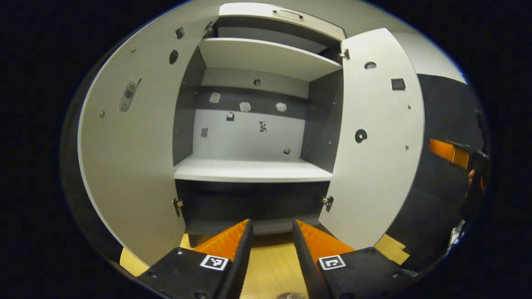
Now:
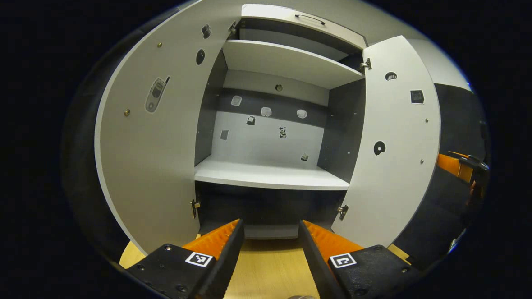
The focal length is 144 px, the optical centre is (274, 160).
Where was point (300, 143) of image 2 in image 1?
[282, 136]
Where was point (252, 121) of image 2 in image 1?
[231, 117]
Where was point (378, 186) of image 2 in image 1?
[361, 174]
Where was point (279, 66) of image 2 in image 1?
[256, 60]
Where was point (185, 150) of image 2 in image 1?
[162, 149]
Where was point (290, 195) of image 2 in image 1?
[275, 190]
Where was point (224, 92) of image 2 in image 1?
[202, 90]
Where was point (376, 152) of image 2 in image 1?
[358, 140]
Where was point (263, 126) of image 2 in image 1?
[242, 122]
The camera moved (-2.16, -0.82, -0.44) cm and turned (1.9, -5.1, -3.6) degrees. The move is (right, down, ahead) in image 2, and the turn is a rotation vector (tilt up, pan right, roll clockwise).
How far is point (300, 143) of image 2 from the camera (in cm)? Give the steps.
In image 1: (282, 136)
Lens distortion: small
Corrected for the turn = (282, 136) rotated by (-1.9, 5.1, 3.6) degrees = (296, 142)
Parallax in x = 296 - 300 = -4 px, too small to triangulate
Estimated depth ≈ 63.7 cm
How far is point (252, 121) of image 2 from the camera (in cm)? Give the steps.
In image 1: (231, 117)
Lens distortion: too large to triangulate
Estimated depth ≈ 57.3 cm
